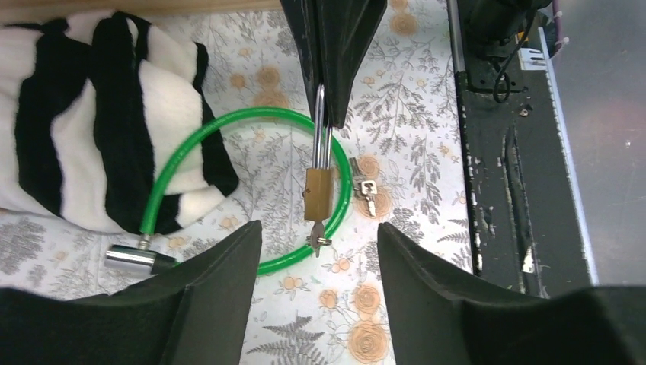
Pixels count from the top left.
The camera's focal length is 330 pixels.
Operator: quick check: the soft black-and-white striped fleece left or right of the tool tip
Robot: left
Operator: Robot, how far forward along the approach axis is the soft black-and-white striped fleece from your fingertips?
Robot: around 188 mm
